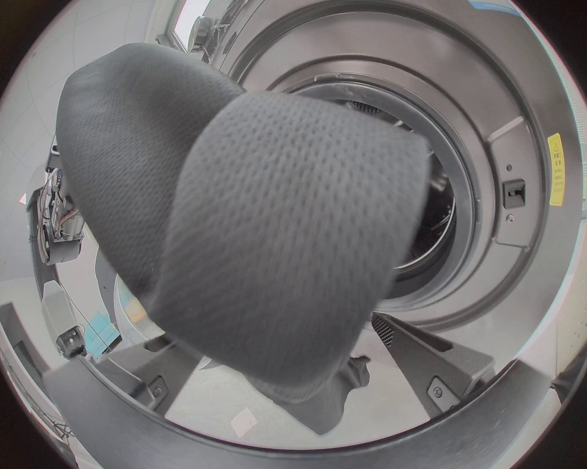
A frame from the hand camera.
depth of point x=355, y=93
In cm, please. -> 9.5 cm
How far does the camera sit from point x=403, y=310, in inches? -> 7.7 in
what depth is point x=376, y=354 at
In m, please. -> 0.333 m
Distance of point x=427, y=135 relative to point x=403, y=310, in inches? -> 9.0 in
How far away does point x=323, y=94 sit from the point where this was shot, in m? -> 0.109 m
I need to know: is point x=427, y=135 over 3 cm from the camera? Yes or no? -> yes
